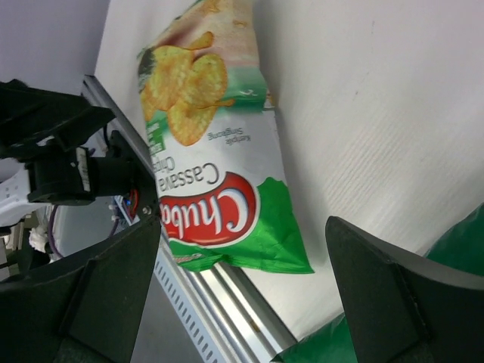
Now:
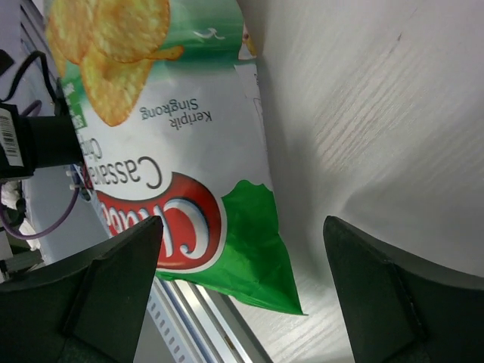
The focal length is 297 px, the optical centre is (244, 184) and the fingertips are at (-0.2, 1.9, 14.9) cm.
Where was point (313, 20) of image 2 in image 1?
[308, 86]
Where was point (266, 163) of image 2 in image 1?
[283, 168]
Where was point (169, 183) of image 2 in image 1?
[223, 179]
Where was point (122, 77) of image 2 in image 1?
[198, 116]
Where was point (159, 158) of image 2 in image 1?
[218, 163]
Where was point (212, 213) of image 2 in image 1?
[250, 197]
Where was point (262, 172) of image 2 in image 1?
[280, 173]
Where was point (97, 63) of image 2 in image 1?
[183, 109]
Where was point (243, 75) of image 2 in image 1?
[268, 116]
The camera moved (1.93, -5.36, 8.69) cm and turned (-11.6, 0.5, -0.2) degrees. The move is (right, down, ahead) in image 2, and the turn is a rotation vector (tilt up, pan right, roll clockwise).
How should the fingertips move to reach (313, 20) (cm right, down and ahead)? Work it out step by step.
Same point in image 1: (308, 86)
Lens distortion: small
Corrected for the turn = (308, 86) rotated by (11.6, -0.5, 0.2) degrees = (312, 14)
Disparity in y = 14 - 20 = -6 px, too small to triangulate
Estimated depth ≈ 15.5 cm
Right of the camera = (x - centre x) * depth / focal length = (313 - 244) * 15.5 / 297 = 3.6 cm
Down from the camera = (y - centre y) * depth / focal length = (20 - 184) * 15.5 / 297 = -8.6 cm
From the fingertips = (right, down, depth) - fingertips = (3.6, -8.6, 15.5) - (-0.2, 1.9, 14.9) = (3.8, -10.5, 0.6) cm
If I closed now, would that point be between the fingertips? no
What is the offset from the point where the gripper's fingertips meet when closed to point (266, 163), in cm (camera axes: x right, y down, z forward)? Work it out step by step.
Same point in image 1: (283, 168)
Lens distortion: small
Corrected for the turn = (283, 168) rotated by (11.6, -0.5, 0.2) degrees = (282, 106)
Disparity in y = 106 - 163 = -57 px
Pixels from centre = 106 - 184 = -78 px
Depth = (focal length * move down - pixels from centre * move ahead) / disparity = (297 * (-5.36) - (-78) * 8.69) / (-57) = (-1591.92 - (-677.82)) / (-57) = -914.1 / (-57) = 16.0 cm
Right of the camera = (x - centre x) * depth / focal length = (266 - 244) * 16.0 / 297 = 1.2 cm
Down from the camera = (y - centre y) * depth / focal length = (163 - 184) * 16.0 / 297 = -1.1 cm
From the fingertips = (right, down, depth) - fingertips = (1.2, -1.1, 16.0) - (-0.2, 1.9, 14.9) = (1.4, -3.0, 1.1) cm
If I closed now, would that point be between the fingertips? no
